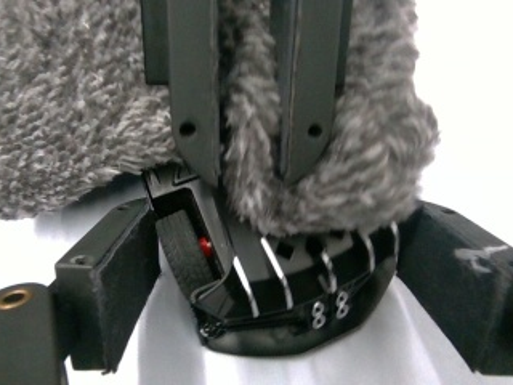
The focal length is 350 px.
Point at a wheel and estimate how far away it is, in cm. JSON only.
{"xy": [185, 257], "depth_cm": 7.8}
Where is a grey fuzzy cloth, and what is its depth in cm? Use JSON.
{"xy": [60, 116], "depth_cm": 8.3}
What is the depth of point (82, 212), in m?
0.12
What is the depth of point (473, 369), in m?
0.06
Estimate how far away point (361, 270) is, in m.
0.08
